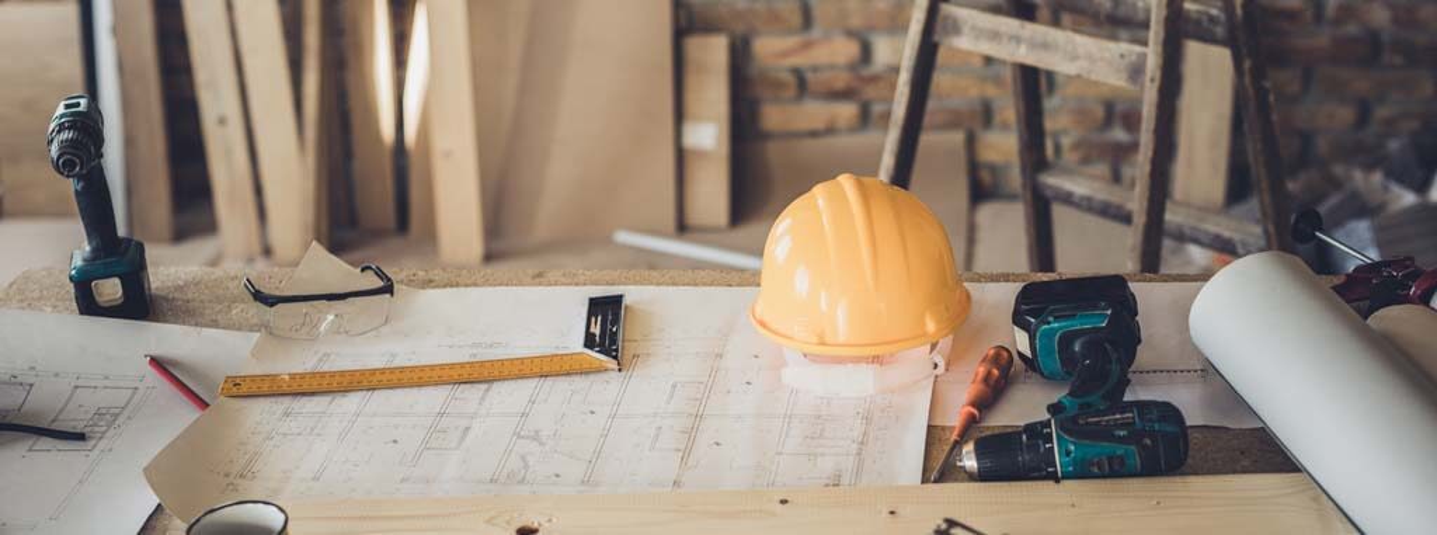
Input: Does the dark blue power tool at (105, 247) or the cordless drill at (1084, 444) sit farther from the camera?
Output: the dark blue power tool
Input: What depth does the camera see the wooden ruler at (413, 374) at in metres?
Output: approximately 2.01 m
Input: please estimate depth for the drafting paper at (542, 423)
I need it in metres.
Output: approximately 1.92 m
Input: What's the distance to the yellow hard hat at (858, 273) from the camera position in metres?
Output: approximately 1.95 m
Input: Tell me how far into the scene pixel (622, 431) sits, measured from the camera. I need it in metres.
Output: approximately 1.90 m
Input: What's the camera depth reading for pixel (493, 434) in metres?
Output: approximately 1.90 m
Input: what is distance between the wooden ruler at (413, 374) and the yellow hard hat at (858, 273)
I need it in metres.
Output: approximately 0.46 m
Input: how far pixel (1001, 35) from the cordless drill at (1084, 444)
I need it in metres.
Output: approximately 1.09 m
